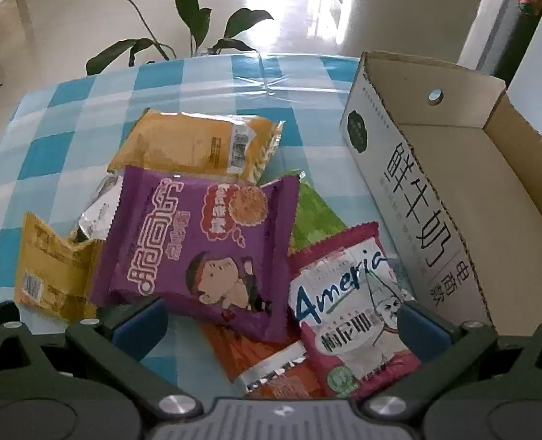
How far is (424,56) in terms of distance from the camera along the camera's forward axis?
0.492 m

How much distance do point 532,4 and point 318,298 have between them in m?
0.501

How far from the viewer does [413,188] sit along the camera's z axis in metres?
0.222

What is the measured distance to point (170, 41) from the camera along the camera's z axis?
1.072 meters

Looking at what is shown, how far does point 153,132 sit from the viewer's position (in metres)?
0.255

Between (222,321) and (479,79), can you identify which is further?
(479,79)

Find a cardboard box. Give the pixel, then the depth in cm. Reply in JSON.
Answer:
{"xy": [419, 220], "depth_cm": 21.8}

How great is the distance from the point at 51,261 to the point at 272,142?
0.600 ft

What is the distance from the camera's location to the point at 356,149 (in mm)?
299

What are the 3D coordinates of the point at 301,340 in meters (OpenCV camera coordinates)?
(0.015, 0.062, 0.176)

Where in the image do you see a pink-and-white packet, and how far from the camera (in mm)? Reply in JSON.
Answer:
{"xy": [343, 301], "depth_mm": 174}

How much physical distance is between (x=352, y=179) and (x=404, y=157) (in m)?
0.069

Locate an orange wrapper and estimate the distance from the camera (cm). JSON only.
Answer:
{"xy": [266, 364], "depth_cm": 17.4}

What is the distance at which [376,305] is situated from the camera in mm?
171

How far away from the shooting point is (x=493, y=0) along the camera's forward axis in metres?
0.328

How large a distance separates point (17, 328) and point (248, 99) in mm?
312

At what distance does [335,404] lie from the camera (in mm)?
57

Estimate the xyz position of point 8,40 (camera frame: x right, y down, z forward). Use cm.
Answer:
(-117.8, -79.1, 111.5)

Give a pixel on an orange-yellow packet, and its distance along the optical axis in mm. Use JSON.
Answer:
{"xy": [199, 143], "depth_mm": 255}

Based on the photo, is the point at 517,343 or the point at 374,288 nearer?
the point at 517,343

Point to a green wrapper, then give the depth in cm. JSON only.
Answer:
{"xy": [314, 211], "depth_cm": 24.8}

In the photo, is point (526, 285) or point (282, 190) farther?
point (526, 285)

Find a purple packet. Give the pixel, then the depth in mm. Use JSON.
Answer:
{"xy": [199, 249], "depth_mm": 184}
